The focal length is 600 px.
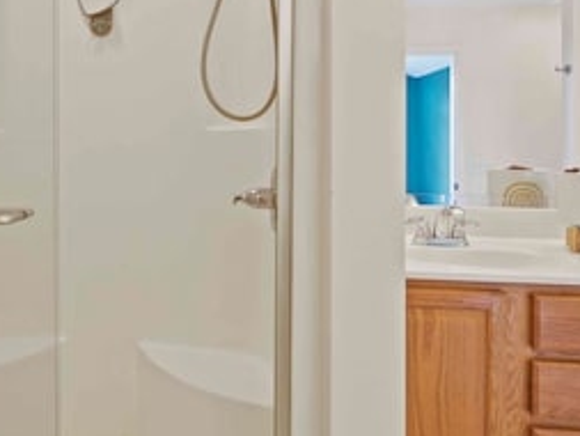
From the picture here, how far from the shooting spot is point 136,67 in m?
1.95

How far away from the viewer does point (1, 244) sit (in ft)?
4.23

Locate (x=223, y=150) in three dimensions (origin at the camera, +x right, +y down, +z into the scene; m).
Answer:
(-0.24, -0.23, 2.01)

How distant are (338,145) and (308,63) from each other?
0.58ft

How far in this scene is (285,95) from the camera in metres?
1.23

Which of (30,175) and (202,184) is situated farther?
(202,184)

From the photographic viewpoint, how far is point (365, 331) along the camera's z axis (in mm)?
1257

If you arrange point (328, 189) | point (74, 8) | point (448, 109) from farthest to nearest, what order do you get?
point (448, 109) → point (74, 8) → point (328, 189)

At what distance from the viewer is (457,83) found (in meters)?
2.23

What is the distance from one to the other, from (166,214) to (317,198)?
3.02 ft

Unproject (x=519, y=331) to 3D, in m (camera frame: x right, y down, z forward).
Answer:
(0.55, 0.28, 1.74)

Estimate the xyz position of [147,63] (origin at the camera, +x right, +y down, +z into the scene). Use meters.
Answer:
(-0.49, -0.53, 1.96)

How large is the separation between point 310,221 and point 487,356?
734 millimetres

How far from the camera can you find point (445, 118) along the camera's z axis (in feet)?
7.32

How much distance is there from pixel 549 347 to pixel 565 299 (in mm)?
128

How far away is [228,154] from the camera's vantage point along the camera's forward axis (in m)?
2.01

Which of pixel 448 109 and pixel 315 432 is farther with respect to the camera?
pixel 448 109

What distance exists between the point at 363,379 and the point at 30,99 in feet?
2.97

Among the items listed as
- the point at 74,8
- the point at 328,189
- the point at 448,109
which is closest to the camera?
the point at 328,189

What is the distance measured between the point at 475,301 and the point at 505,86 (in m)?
0.89

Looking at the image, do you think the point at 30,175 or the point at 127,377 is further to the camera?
the point at 127,377

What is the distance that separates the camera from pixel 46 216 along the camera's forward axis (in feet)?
4.24

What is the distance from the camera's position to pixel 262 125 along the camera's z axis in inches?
71.8
